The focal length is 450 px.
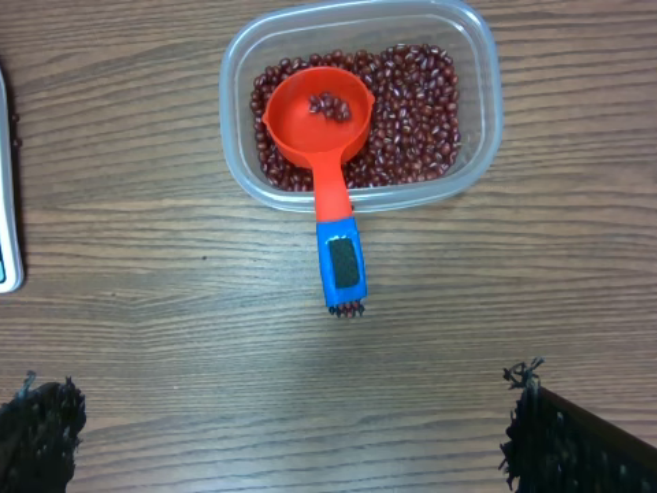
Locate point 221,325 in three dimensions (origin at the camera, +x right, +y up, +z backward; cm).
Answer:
(-8.0, -5.8, -32.6)

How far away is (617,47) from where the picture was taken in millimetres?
323

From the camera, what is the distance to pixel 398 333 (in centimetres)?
32.3

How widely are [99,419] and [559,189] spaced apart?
1.240ft

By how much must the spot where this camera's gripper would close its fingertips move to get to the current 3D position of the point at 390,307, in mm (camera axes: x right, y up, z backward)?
(50, -9, -229)

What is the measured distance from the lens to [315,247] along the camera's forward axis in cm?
32.5

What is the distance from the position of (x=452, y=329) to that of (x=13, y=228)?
1.087 ft

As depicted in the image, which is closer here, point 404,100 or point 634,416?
point 404,100

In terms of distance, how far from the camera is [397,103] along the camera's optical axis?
0.296 meters

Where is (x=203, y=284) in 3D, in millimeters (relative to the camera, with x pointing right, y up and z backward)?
(-94, -28, -327)

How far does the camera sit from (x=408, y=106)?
29.6cm

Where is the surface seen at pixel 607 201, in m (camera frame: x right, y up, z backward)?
(0.194, 0.031, -0.321)

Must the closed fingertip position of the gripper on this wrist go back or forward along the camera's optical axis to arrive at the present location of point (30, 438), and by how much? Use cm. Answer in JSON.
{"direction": "back", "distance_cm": 2.1}

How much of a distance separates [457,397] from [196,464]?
198 millimetres

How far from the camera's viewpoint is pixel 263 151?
0.957 ft

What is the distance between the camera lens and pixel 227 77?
0.255m

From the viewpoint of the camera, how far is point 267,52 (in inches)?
10.77

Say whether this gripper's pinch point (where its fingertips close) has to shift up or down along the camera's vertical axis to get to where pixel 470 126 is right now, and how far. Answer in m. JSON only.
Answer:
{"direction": "up", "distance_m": 0.107}

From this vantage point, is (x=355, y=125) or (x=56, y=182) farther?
(x=56, y=182)

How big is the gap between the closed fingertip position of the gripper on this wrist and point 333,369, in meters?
0.236

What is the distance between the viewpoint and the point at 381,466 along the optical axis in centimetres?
32.2

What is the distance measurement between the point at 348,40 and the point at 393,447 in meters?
0.279

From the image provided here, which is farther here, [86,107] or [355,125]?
[86,107]

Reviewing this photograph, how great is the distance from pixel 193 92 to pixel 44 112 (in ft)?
0.394

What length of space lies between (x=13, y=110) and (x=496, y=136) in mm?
352
